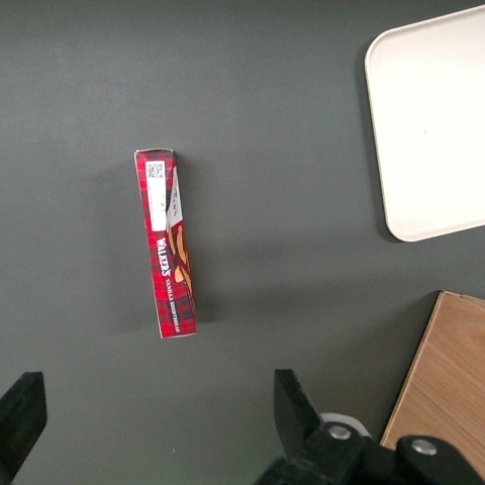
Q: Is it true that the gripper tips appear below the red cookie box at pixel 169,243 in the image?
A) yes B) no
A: A
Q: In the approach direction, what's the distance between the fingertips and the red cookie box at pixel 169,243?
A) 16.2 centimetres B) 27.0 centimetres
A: B
